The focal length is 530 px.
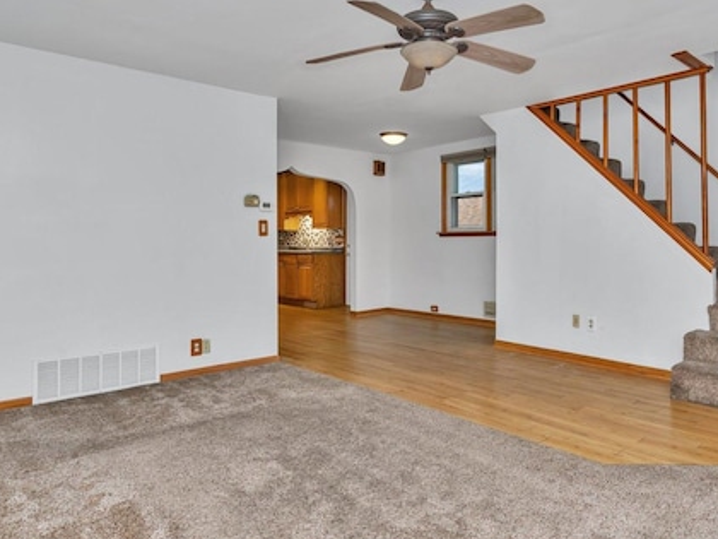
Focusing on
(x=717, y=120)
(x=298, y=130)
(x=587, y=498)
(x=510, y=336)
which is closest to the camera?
(x=587, y=498)

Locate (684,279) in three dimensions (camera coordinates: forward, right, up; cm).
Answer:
(403, 261, -8)

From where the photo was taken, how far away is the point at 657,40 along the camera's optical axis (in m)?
3.31

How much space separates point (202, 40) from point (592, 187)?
340 cm

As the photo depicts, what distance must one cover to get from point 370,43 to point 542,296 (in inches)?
116

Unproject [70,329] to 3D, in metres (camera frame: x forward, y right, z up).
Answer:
(4.07, -2.07, -0.43)

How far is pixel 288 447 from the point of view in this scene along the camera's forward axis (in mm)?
2914

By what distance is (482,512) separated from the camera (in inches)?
84.0

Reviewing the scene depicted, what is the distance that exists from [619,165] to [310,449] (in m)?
3.86

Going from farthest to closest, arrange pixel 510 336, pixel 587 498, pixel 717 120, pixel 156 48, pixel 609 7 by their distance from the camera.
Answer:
pixel 510 336 > pixel 717 120 > pixel 156 48 > pixel 609 7 > pixel 587 498

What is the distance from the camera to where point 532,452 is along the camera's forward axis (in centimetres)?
272

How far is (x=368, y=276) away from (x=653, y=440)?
5473mm

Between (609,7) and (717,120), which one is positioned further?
(717,120)

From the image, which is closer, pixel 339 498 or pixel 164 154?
pixel 339 498

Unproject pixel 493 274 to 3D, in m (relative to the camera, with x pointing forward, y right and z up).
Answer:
(6.76, 1.76, -0.07)

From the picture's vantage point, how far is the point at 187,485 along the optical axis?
8.18ft

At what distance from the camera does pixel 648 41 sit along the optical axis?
3.35 m

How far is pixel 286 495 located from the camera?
2.35 m

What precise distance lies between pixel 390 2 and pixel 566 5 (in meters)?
0.99

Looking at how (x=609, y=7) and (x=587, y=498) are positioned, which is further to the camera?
(x=609, y=7)

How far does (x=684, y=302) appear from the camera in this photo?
13.2 feet

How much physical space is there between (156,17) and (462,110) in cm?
306

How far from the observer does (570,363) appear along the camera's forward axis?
4.75 metres
